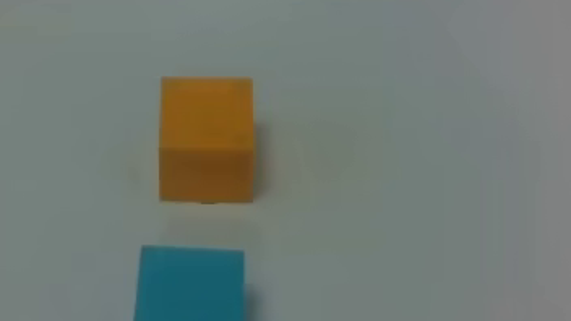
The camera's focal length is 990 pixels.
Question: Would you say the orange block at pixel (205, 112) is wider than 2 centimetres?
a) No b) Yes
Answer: b)

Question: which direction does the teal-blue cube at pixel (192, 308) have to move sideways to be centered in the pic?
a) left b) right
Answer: b)

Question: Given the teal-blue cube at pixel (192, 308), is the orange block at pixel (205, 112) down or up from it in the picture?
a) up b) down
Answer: a)

